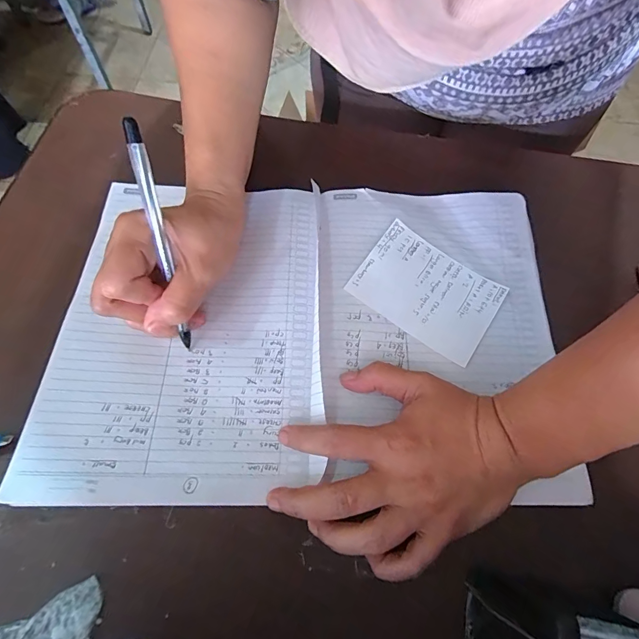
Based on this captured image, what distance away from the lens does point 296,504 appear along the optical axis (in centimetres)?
20.6

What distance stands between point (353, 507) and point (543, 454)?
0.11 metres

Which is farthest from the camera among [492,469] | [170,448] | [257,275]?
[257,275]

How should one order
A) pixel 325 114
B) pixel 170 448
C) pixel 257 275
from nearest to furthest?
pixel 170 448, pixel 257 275, pixel 325 114

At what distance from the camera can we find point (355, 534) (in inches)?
7.63

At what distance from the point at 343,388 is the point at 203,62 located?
0.825ft

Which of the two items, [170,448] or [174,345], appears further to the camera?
[174,345]

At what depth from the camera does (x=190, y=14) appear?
27.8cm

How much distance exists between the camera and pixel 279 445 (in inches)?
9.47

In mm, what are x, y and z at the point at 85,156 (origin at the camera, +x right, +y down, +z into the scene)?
(-203, -141, 339)

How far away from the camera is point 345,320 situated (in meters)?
0.28

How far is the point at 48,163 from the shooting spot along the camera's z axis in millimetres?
334

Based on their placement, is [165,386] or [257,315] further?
[257,315]

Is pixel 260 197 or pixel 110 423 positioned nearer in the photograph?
pixel 110 423

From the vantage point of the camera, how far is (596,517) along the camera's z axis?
0.23m

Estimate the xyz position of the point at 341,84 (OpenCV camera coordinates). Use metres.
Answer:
(0.025, -0.263, 0.431)

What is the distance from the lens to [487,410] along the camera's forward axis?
21.9 centimetres

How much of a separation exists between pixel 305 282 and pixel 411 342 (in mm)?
92

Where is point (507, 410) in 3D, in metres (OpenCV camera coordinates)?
(0.108, 0.052, 0.211)

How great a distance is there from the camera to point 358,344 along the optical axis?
0.27 m

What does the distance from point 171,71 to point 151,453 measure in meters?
1.89

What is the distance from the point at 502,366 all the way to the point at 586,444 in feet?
0.30

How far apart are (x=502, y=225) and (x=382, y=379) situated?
17.8 centimetres
